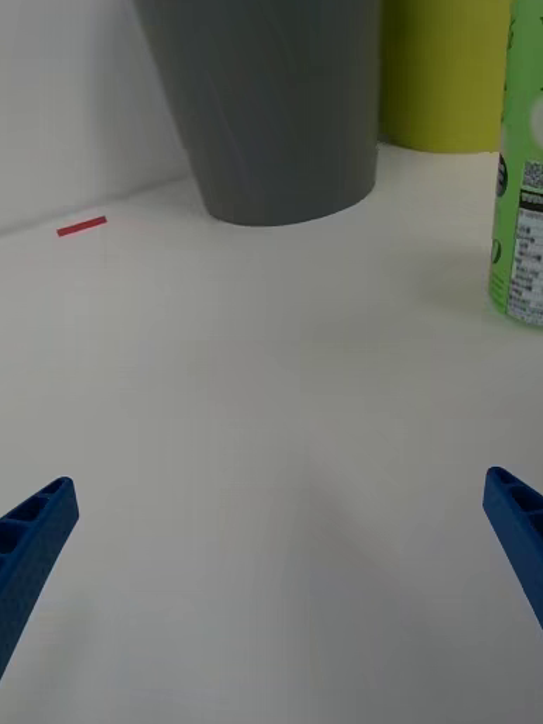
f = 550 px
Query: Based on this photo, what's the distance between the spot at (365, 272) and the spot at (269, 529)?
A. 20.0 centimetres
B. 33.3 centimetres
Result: A
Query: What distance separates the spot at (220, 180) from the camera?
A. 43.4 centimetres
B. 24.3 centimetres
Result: A
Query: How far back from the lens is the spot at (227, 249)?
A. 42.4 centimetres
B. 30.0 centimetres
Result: A
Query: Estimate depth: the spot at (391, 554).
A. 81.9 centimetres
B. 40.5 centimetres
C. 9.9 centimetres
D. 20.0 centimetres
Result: D
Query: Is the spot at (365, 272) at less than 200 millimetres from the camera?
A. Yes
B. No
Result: B
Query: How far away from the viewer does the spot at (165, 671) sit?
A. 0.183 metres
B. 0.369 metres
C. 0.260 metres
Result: A
